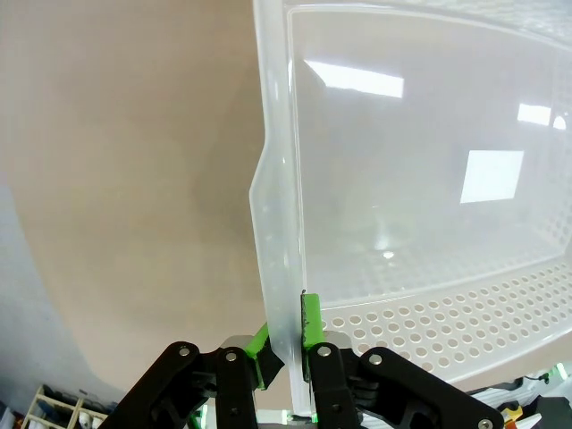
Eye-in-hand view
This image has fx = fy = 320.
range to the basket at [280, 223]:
10.0 centimetres.
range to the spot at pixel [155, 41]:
15.1 centimetres.
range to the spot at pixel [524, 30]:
13.0 centimetres.
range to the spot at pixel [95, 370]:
30.6 centimetres.
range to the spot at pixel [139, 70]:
15.8 centimetres.
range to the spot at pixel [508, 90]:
15.0 centimetres.
